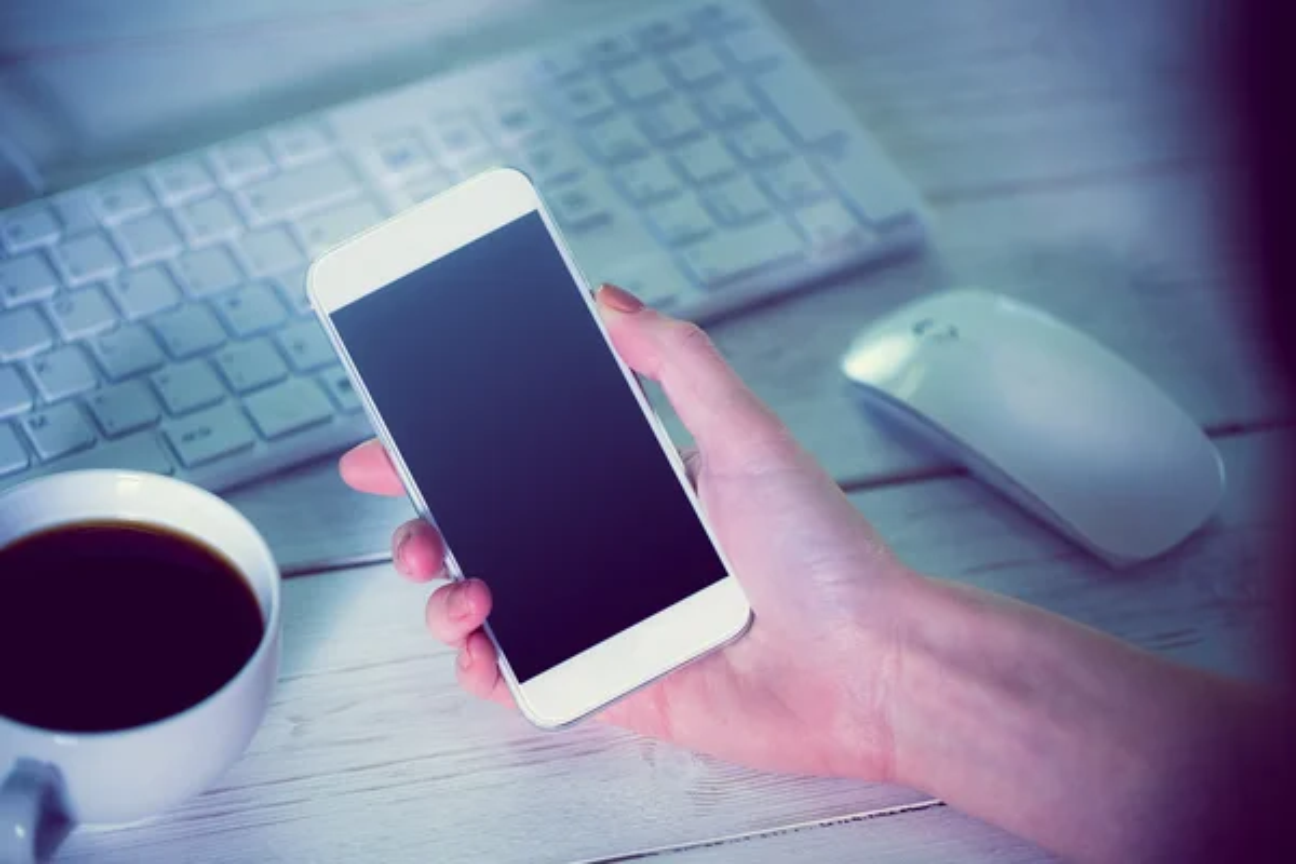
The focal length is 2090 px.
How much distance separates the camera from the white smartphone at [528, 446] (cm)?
51.7 centimeters
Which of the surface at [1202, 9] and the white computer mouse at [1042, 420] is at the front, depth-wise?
the white computer mouse at [1042, 420]
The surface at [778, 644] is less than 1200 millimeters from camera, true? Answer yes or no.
yes
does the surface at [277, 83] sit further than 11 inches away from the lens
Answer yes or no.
yes
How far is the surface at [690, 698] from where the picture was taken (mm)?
522 millimeters
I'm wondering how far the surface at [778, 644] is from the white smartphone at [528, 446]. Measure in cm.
8.4 centimeters
